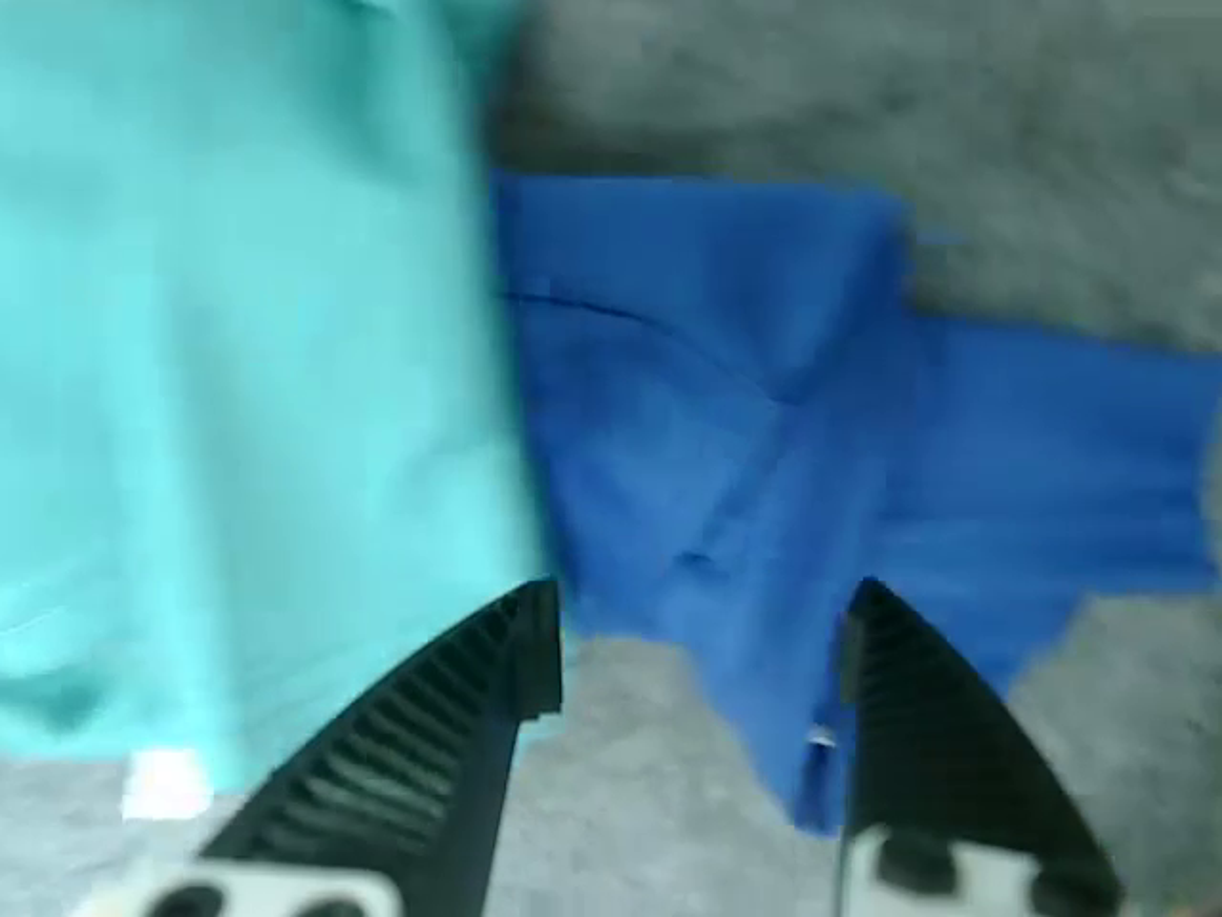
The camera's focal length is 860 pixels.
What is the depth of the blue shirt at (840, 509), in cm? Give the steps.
Real span ≈ 12.3 cm
Opposite edges: (547, 499), (1204, 522)
Span in pixels = sqrt((1204 - 547)^2 + (522 - 499)^2) = 657 px
Depth = focal length * real span / span in pixels = 860 * 12.3 / 657 = 16.1 cm
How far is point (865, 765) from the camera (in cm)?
9.2
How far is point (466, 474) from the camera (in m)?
0.142
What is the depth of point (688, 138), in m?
0.160
